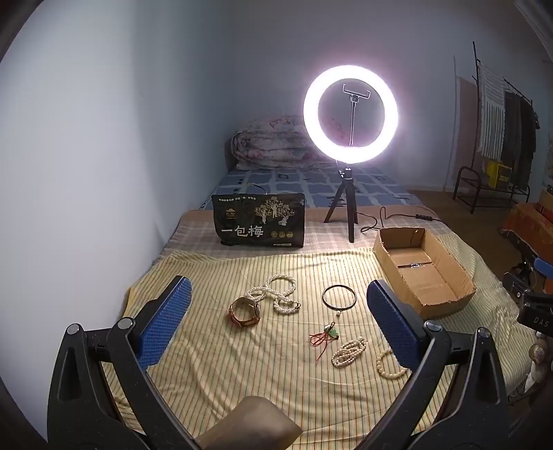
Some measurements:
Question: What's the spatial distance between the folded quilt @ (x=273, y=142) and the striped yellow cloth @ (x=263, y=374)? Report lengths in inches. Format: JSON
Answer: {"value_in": 47.0}

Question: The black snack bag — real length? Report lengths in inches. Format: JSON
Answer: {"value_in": 9.4}

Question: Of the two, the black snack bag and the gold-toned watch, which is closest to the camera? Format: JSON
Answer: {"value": "gold-toned watch"}

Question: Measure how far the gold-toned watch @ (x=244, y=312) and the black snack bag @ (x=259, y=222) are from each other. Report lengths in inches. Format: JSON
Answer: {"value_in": 9.4}

